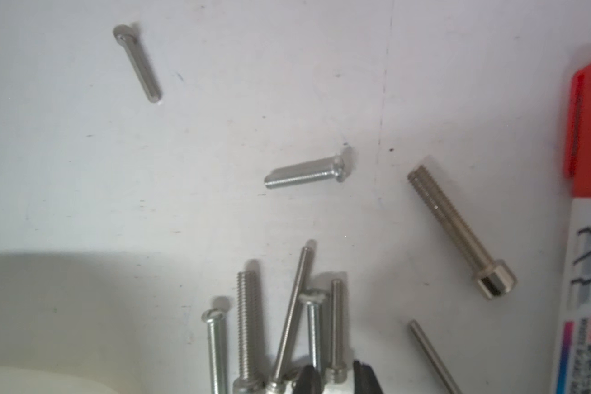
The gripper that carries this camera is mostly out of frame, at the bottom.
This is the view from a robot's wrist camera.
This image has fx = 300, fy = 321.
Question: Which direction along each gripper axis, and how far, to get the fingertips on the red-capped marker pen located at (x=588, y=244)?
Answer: right: 80 mm; up: 37 mm; forward: 18 mm

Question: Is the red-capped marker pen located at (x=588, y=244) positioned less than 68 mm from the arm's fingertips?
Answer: no

